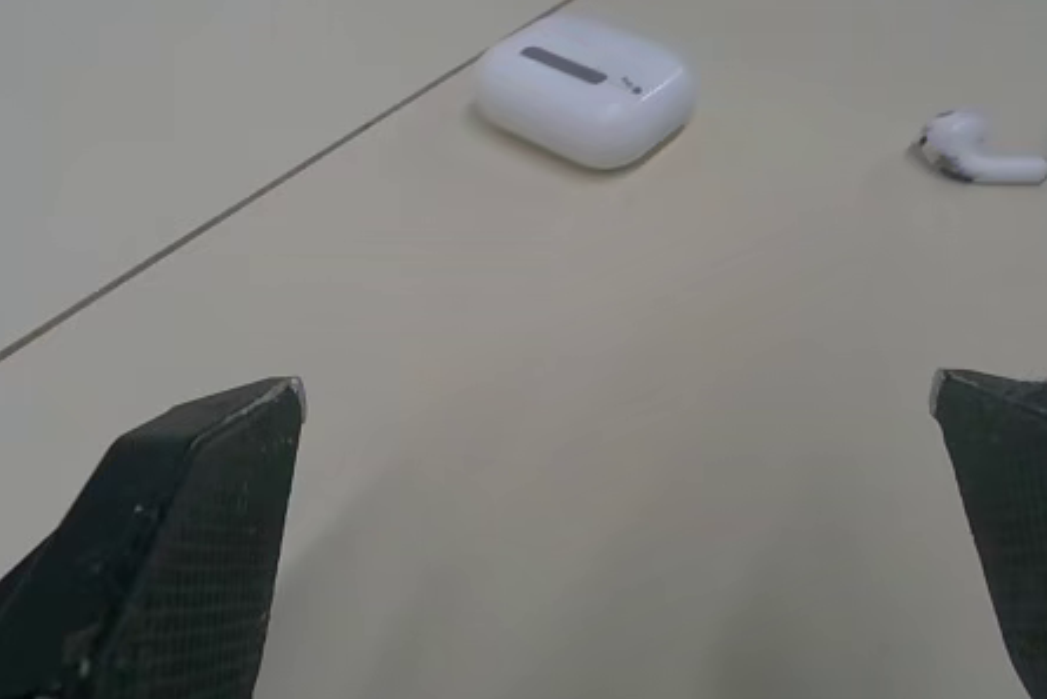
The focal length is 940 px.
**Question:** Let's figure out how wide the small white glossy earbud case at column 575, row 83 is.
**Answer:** 5.1 cm.

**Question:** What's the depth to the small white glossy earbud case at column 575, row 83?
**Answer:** 22.3 cm.

